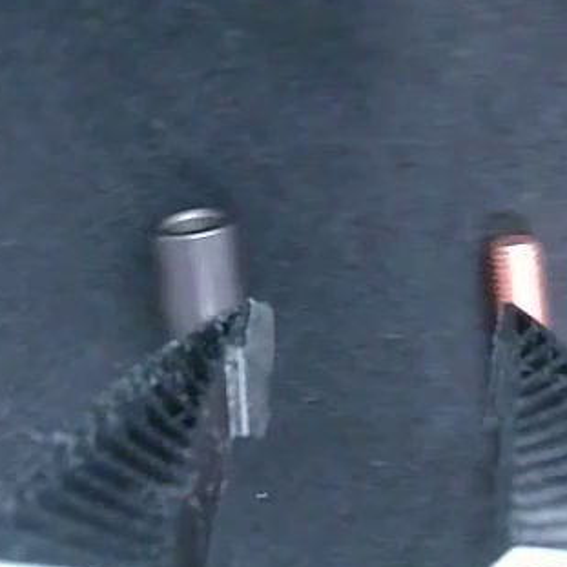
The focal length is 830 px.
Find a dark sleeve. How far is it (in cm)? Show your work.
Location: (194, 263)
Edges: (157, 276), (239, 265)
Size in pixels = sqrt((239 - 157)^2 + (276 - 265)^2) = 83 px
Real size: about 1.8 cm
Distance from the camera = focal length * real size / size in pixels = 830 * 1.8 / 83 = 18.0 cm
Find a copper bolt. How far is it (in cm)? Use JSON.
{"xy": [515, 279], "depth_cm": 17.4}
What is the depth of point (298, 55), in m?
0.170
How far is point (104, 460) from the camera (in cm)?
9.6
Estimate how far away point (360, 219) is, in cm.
17.9
